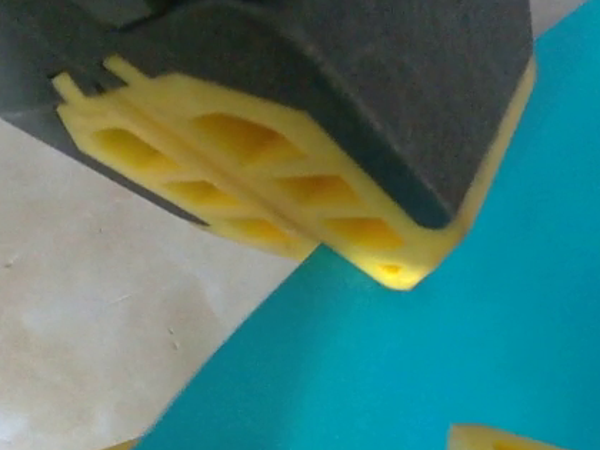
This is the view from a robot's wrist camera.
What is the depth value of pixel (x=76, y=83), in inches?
2.4 in.
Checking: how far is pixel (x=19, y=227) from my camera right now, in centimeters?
13.4 cm.
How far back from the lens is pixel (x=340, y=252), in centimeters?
8.4 cm.
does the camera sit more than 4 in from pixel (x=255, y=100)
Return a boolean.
False
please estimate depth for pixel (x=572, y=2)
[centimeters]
18.2 cm.
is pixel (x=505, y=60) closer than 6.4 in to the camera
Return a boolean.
True
